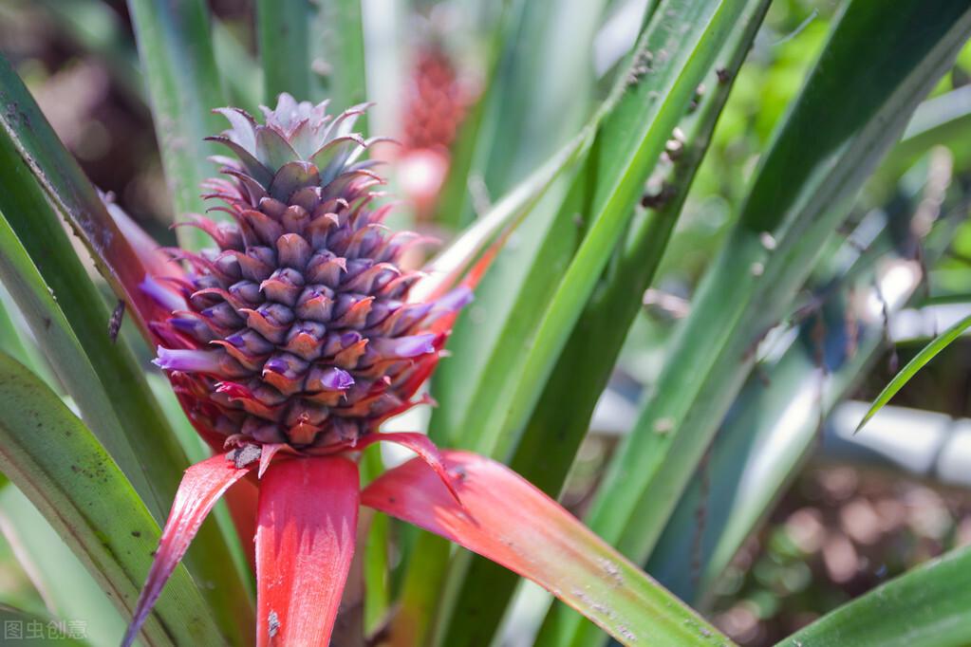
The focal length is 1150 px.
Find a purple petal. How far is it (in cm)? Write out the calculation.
Location: (188, 360)
Endpoints: (154, 359), (220, 361)
Size in the image = sqrt((220 - 154)^2 + (361 - 359)^2) = 66 px
Physical size: about 1.8 cm
Distance from the camera = focal length * physical size / size in the image = 1150 * 1.8 / 66 = 31.4 cm
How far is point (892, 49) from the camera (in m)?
0.33
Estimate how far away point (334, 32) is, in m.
0.41
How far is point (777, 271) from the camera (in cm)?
35.1
